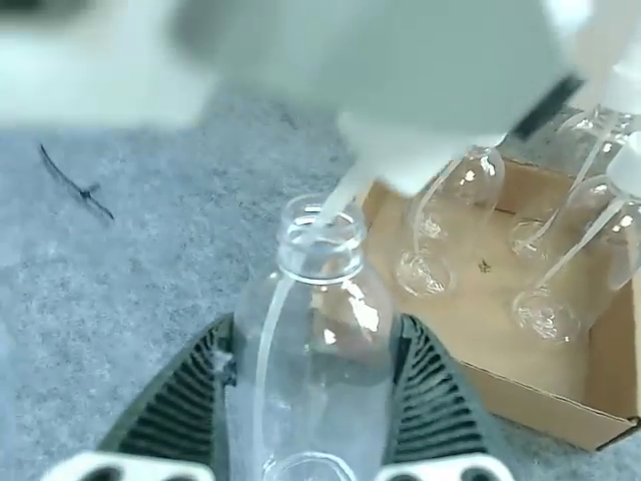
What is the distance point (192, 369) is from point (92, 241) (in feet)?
0.731

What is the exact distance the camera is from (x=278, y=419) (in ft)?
0.386

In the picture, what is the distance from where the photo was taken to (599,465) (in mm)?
210

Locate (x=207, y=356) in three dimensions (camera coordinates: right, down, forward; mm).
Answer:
(-29, 27, 105)

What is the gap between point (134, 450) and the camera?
7.8 cm

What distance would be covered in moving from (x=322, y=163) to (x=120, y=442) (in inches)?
11.31

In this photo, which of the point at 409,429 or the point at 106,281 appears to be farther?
the point at 106,281

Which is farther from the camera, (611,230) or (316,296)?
(611,230)

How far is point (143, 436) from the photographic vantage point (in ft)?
0.264

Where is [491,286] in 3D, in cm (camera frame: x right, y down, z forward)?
(9.7, 2.8, 27.6)

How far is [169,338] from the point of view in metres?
0.244

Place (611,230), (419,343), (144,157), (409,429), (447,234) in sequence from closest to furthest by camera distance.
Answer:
(409,429) < (419,343) < (611,230) < (447,234) < (144,157)

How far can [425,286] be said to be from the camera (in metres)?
0.273

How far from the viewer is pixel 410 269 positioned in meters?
0.282

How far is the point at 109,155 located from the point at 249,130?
0.352ft

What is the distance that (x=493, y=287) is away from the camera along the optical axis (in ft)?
0.906

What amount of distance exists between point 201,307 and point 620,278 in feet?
0.701

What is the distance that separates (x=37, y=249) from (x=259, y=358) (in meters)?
0.236

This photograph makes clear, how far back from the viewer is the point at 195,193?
318 mm

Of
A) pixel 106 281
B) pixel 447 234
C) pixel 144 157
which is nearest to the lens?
pixel 106 281

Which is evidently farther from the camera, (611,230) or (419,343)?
(611,230)

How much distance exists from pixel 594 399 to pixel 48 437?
0.260 metres

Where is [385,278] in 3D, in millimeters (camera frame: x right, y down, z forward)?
(32, 23, 276)
